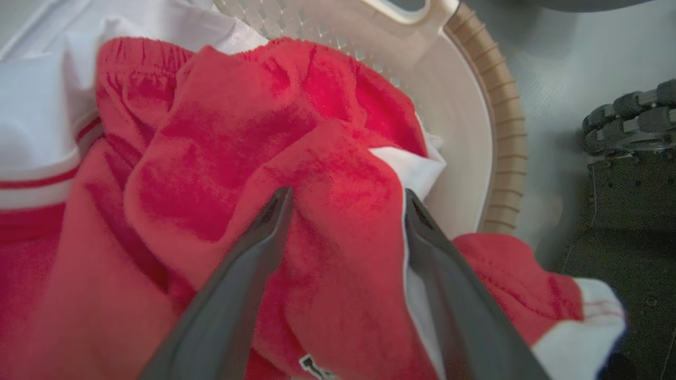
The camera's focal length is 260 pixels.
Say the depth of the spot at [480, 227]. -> 104 mm
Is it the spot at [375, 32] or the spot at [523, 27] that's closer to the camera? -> The spot at [375, 32]
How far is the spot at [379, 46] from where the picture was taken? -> 140 mm
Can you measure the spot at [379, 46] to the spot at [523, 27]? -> 285 mm
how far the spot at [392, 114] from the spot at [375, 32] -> 44 mm
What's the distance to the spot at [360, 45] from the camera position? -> 146 mm
